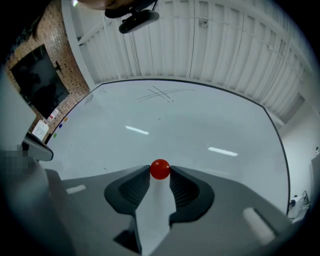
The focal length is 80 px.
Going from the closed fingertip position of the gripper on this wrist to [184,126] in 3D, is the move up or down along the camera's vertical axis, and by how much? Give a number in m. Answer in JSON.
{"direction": "up", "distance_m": 0.055}

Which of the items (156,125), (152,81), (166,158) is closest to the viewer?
(166,158)

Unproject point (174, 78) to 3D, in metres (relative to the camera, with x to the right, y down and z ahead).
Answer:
(0.274, -0.963, 1.320)

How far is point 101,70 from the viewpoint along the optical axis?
1.497m

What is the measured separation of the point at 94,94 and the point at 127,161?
557 mm

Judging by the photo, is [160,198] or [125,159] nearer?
[160,198]

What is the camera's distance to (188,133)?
16.6 centimetres

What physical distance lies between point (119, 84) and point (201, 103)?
48.4 centimetres

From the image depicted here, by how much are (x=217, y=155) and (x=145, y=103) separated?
0.811 feet

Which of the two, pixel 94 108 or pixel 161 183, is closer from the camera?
pixel 161 183

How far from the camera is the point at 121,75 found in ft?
5.215

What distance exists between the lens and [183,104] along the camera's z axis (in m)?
0.231

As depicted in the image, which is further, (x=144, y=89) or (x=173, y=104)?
(x=144, y=89)

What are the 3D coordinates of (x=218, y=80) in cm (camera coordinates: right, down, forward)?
(116.3, -94.5, 114.9)

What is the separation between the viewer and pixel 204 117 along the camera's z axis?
19.3 centimetres

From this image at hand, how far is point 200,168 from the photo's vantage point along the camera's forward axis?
0.387 feet

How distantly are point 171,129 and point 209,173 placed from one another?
0.120m

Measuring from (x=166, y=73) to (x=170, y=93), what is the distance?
1466 mm

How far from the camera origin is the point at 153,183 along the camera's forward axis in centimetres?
11.0

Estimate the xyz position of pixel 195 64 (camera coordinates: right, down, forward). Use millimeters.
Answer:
(659, -1163, 1090)

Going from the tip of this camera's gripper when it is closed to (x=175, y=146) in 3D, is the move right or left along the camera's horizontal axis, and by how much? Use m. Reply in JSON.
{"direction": "right", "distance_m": 0.036}

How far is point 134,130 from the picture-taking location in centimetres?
18.2

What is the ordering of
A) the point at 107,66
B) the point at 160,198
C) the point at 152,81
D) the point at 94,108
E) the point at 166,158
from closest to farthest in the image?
the point at 160,198 → the point at 166,158 → the point at 94,108 → the point at 152,81 → the point at 107,66

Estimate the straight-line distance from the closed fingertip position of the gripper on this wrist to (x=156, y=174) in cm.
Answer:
1.6

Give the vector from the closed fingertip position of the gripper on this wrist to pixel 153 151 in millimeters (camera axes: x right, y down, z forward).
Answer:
(-8, -6, 40)

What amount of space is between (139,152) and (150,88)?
286mm

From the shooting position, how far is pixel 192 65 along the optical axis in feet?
3.640
